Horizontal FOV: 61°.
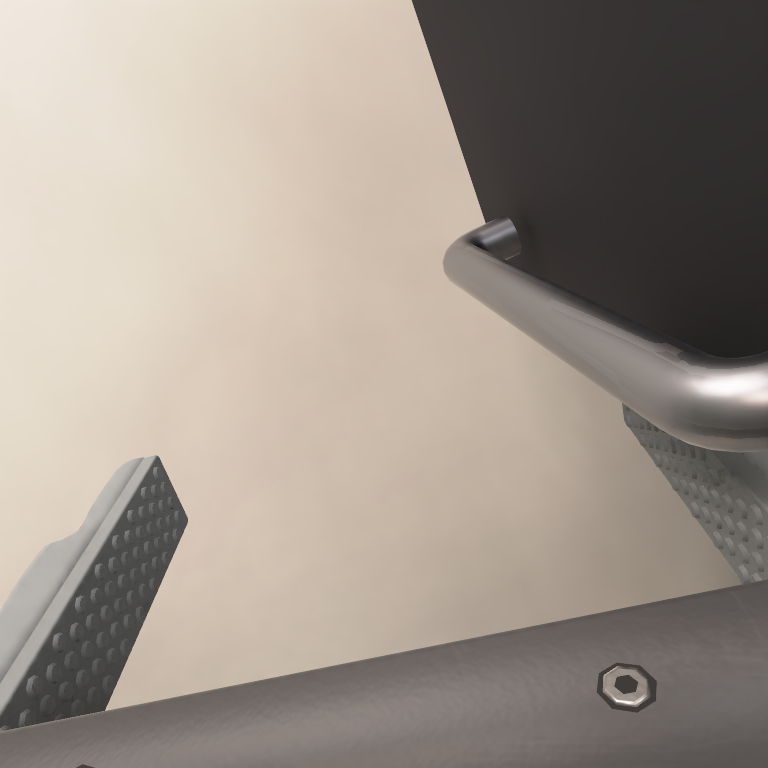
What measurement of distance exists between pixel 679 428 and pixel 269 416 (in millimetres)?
409

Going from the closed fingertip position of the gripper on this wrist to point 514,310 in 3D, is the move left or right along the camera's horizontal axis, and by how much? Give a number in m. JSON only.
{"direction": "right", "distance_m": 0.025}

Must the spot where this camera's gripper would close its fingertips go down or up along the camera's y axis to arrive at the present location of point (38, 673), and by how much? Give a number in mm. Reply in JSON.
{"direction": "down", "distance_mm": 31}

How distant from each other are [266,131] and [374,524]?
0.989 ft

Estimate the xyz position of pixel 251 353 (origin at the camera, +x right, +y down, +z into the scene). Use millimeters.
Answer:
(-93, -21, 456)

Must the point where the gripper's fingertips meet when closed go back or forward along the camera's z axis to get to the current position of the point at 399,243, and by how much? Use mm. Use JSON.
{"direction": "forward", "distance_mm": 296}

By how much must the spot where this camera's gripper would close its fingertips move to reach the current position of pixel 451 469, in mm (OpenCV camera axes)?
(53, 56, 366)

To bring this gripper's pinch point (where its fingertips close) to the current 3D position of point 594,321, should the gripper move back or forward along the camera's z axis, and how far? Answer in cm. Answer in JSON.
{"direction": "back", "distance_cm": 4.7}

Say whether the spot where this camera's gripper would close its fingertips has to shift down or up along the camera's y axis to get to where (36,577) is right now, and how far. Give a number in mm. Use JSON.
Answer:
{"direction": "down", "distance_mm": 22}

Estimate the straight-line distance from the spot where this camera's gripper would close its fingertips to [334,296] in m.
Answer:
0.311

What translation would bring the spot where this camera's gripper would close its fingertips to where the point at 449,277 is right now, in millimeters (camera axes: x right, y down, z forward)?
(17, -42, 28)

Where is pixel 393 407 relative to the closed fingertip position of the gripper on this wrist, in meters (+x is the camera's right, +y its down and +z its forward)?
(0.006, 0.005, 0.338)

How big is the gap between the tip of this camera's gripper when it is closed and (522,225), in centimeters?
8.3

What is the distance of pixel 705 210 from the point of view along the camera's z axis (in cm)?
10.6

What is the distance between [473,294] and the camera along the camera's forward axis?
0.161 meters

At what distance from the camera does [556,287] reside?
12.6cm

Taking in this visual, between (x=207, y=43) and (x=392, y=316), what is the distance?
0.205 metres

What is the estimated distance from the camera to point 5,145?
38.5 cm

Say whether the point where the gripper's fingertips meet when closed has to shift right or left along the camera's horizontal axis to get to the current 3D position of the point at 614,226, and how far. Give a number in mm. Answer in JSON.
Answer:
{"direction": "right", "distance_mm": 48}

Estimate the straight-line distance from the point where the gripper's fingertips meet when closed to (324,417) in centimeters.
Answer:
33.3
